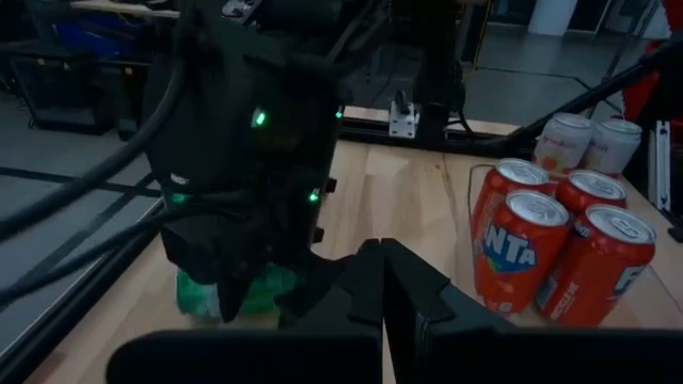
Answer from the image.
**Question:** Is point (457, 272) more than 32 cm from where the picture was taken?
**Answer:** yes

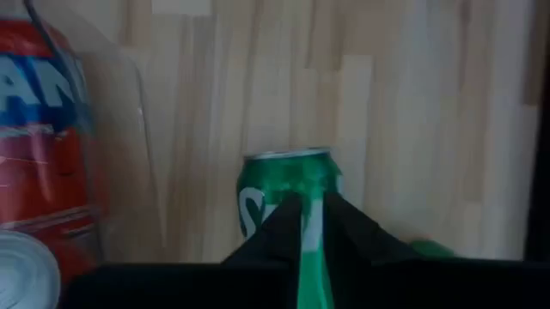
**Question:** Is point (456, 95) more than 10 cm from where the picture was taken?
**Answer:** yes

